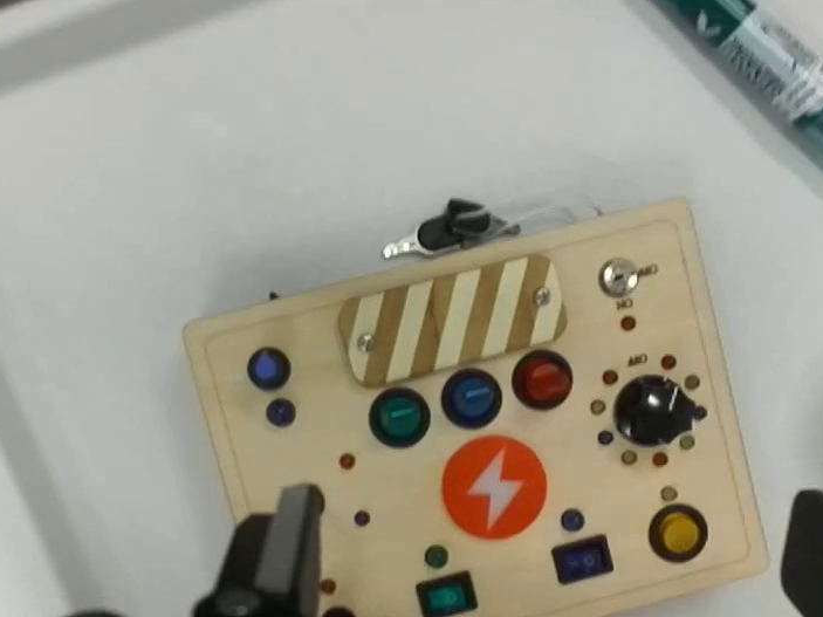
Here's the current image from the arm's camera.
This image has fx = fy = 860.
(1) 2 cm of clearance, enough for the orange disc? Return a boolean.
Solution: False
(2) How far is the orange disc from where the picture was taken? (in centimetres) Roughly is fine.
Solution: Around 31 cm.
